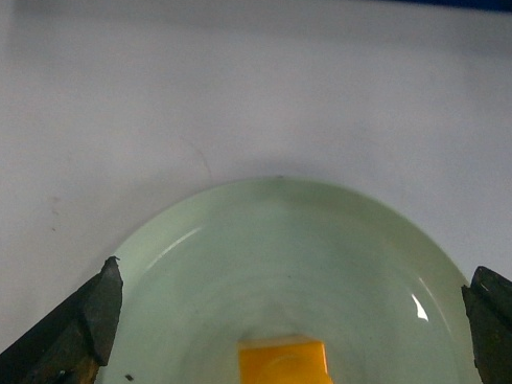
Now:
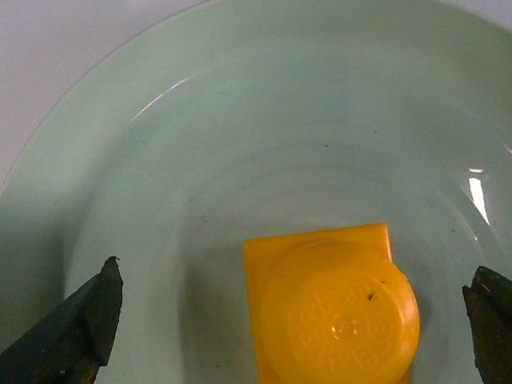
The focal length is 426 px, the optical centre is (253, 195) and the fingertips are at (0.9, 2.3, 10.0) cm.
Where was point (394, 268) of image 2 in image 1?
[325, 372]
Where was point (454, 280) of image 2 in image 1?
[370, 371]
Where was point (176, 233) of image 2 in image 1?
[185, 335]
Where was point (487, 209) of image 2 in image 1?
[395, 323]
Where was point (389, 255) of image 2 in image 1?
[324, 362]
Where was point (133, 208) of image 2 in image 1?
[156, 317]
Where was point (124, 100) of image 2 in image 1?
[155, 244]
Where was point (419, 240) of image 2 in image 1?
[348, 344]
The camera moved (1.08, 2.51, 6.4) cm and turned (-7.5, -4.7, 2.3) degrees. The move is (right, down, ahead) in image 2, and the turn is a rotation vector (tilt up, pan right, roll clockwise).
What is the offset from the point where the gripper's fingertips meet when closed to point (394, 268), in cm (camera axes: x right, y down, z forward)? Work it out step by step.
Match in image 1: (325, 372)
Lens distortion: small
Corrected for the turn = (325, 372) rotated by (7.5, 4.7, -2.3) degrees = (363, 309)
Parallax in y = 309 − 268 = 41 px
Pixels from centre = 309 − 195 = 114 px
Depth = (focal length × move down − pixels from centre × move ahead) ÷ parallax = (426 × 2.51 − 114 × 6.4) ÷ 41 = (1069.26 − 729.6) ÷ 41 = 339.66 ÷ 41 = 8.3 cm
Right of the camera = (x − centre x) × depth ÷ focal length = (394 − 253) × 8.3 ÷ 426 = 2.7 cm
Down from the camera = (y − centre y) × depth ÷ focal length = (268 − 195) × 8.3 ÷ 426 = 1.4 cm
From the fingertips = (right, down, depth) − fingertips = (2.7, 1.4, 8.3) − (0.9, 2.3, 10.0) = (1.8, -0.9, -1.7) cm
Would closing now pinch that exact spot? maybe
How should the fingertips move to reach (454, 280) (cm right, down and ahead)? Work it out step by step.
Match in image 1: (370, 371)
Lens distortion: small
Corrected for the turn = (370, 371) rotated by (7.5, 4.7, -2.3) degrees = (408, 307)
Parallax in x = 408 − 454 = -46 px
Pixels from centre = 408 − 253 = 155 px
Depth = (focal length × move right − pixels from centre × move ahead) ÷ parallax = (426 × 1.08 − 155 × 6.4) ÷ (-46) = (460.08 − 992) ÷ (-46) = -531.92 ÷ (-46) = 11.6 cm
Right of the camera = (x − centre x) × depth ÷ focal length = (454 − 253) × 11.6 ÷ 426 = 5.5 cm
Down from the camera = (y − centre y) × depth ÷ focal length = (280 − 195) × 11.6 ÷ 426 = 2.3 cm
From the fingertips = (right, down, depth) − fingertips = (5.5, 2.3, 11.6) − (0.9, 2.3, 10.0) = (4.6, 0.0, 1.6) cm
Would closing now pinch that exact spot? maybe
